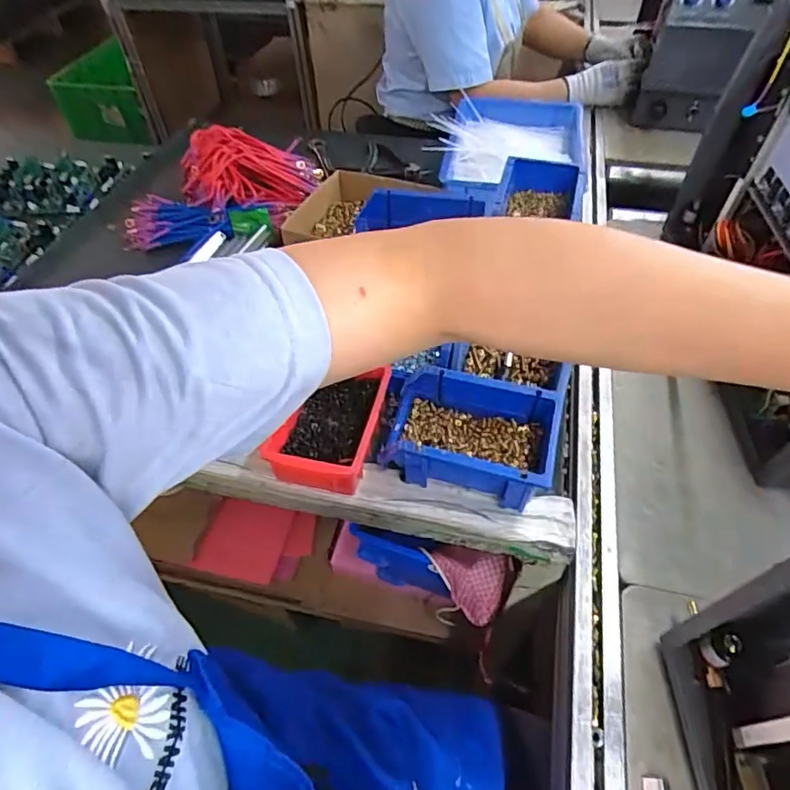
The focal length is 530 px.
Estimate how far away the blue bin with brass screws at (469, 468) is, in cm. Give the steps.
Opposite edges: (393, 423), (556, 457)
Actual size ≈ 16.5 cm
Size in pixels = √((556 − 393)² + (457 − 423)²) = 167 px
Depth = focal length × actual size / size in pixels = 530 × 16.5 / 167 = 52.4 cm
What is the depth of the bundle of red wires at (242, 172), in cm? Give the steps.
Opposite edges: (182, 170), (316, 168)
Actual size ≈ 21.3 cm
Size in pixels = √((316 − 182)² + (170 − 168)²) = 134 px
Depth = focal length × actual size / size in pixels = 530 × 21.3 / 134 = 84.2 cm
